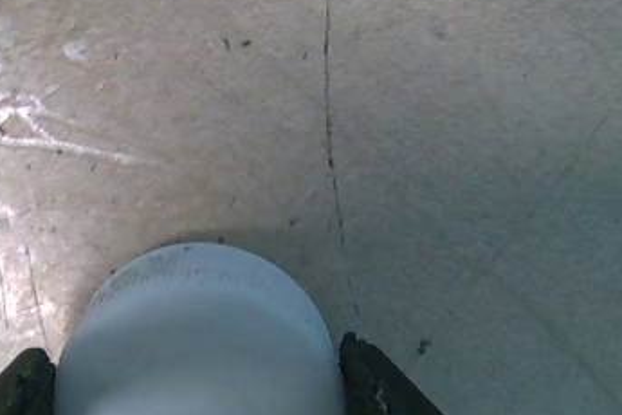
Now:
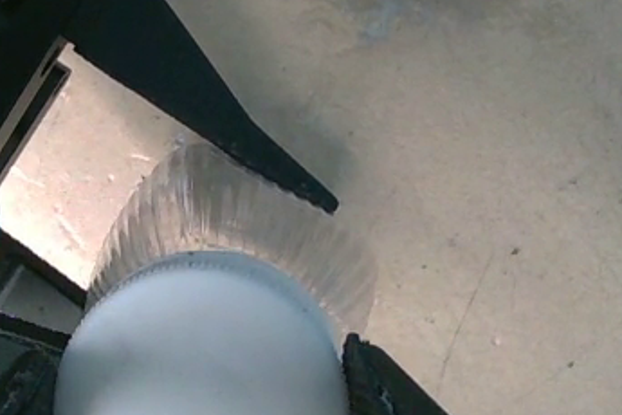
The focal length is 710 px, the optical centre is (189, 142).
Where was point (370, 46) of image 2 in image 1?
out of view
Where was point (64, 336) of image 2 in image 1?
moved
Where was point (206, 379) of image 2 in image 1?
moved
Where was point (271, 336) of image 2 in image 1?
moved
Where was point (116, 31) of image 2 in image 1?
moved
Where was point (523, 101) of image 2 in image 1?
out of view
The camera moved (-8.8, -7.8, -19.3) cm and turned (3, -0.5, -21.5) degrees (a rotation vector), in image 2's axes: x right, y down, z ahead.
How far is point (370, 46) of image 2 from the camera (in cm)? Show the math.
Match in image 1: out of view, so can't triangulate
Depth by eye: about 28.7 cm
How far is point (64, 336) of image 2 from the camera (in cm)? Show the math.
Match in image 1: it moved, so can't triangulate
Depth by eye: about 17.5 cm
